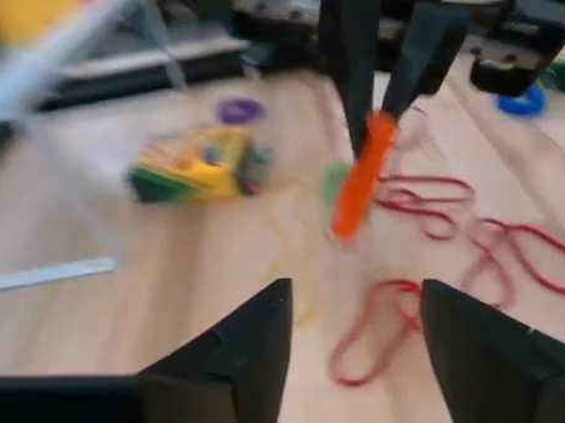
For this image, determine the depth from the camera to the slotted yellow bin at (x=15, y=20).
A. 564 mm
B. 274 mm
B
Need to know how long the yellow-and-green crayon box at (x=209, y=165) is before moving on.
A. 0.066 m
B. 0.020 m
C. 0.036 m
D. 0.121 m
D
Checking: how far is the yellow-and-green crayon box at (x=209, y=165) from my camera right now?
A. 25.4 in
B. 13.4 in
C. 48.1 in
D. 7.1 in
B
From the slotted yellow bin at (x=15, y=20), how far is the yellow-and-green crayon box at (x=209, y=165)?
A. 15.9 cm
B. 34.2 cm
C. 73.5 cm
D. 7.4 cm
A
